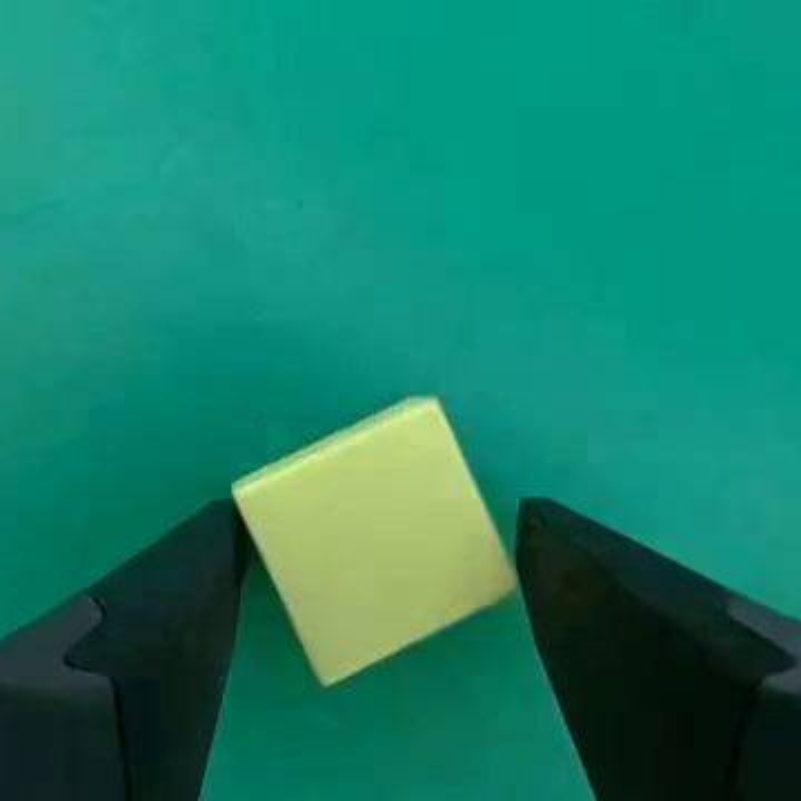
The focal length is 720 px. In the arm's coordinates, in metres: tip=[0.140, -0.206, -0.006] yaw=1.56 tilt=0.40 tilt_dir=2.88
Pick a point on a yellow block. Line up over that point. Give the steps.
Yellow block: at (374, 539)
Going straight down, the gripper lands at: (374, 529)
Gap right in the picture ≈ -0.002 m
Gap up in the picture ≈ 0.000 m
Picture right, in the arm's axes = (cos(yaw), sin(yaw)) = (cos(1.56), sin(1.56)) = (0.011, 1.000)
Picture up, in the arm's axes = (-sin(yaw), cos(yaw)) = (-1.000, 0.011)
Move = gap right · picture right + gap up · picture up = -0.002 · (0.011, 1.000) + 0.000 · (-1.000, 0.011) = (0.000, -0.002) m
New position = tip + move = (0.140, -0.206) + (0.000, -0.002) = (0.140, -0.208) m
Length of the move = √(0.000² + (-0.002)²) = 0.002 m
Lined up to begin with (within 0.02 m)? 0.002 < 0.02, so yes
